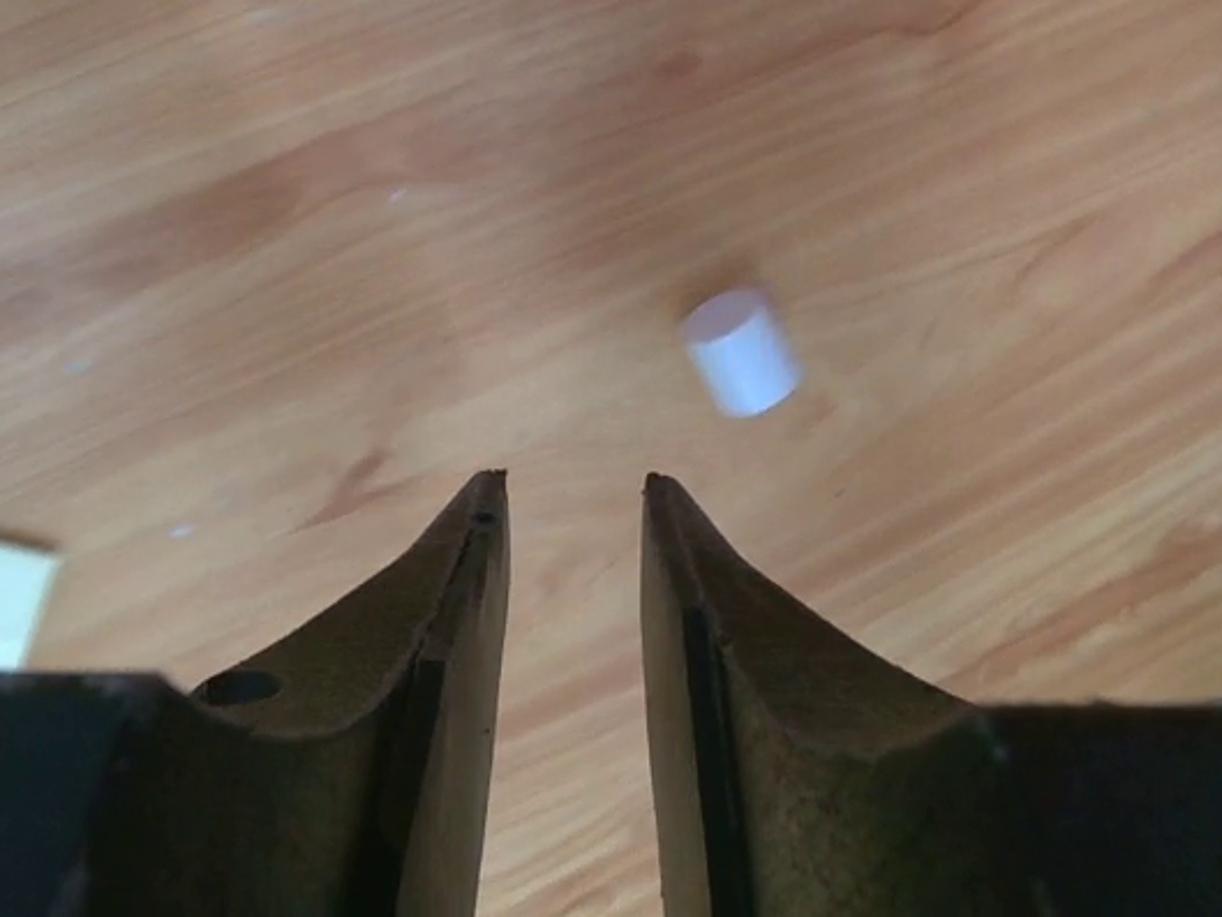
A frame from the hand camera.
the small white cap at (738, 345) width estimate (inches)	0.8
